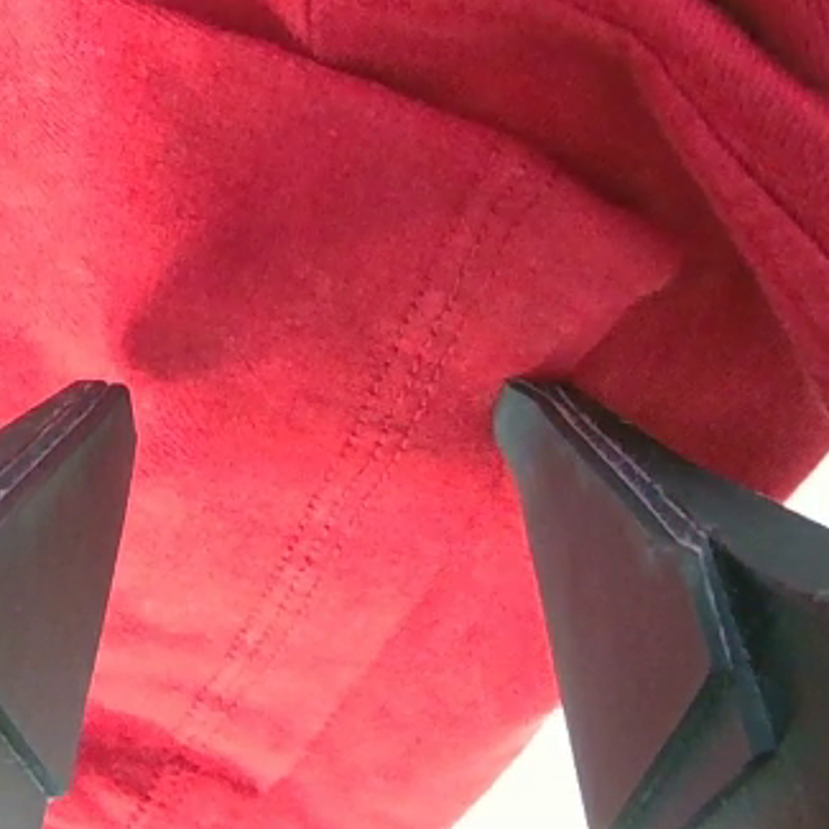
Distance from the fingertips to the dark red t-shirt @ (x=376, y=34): 2.3 inches.
